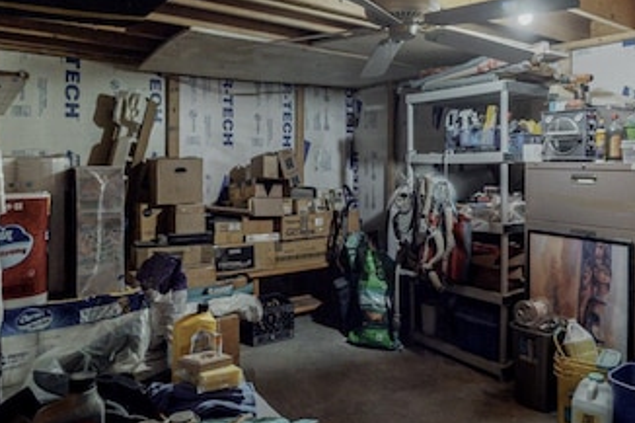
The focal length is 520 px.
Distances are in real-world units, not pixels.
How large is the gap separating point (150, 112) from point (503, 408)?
3.70 meters

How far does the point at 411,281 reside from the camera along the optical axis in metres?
4.28

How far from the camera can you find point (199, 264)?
4.50 meters

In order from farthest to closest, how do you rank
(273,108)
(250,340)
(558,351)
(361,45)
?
1. (273,108)
2. (250,340)
3. (361,45)
4. (558,351)

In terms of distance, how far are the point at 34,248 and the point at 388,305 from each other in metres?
2.40

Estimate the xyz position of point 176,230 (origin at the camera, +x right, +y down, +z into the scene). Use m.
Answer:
(-1.07, 0.13, 4.53)

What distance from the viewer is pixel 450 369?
3.71 meters

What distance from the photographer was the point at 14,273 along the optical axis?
9.91 ft

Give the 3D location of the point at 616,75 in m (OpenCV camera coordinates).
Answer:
(2.04, -0.93, 3.15)

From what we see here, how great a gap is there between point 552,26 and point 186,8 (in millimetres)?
2354

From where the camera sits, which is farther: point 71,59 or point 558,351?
point 71,59

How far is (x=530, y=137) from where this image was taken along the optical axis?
3.45 m

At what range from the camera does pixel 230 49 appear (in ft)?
12.8

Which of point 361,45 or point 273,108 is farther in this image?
point 273,108

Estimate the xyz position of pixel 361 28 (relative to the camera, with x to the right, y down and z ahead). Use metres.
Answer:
(0.27, -1.10, 3.04)

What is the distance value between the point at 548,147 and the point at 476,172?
50.2 inches

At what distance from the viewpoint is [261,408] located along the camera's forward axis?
189 centimetres

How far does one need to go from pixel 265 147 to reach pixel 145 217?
139 cm

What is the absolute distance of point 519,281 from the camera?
11.8 ft

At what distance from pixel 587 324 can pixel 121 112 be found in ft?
13.1

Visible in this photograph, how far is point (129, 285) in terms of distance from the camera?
169 inches

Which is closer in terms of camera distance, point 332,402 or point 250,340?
point 332,402

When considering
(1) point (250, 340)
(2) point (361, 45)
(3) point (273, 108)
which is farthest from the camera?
(3) point (273, 108)
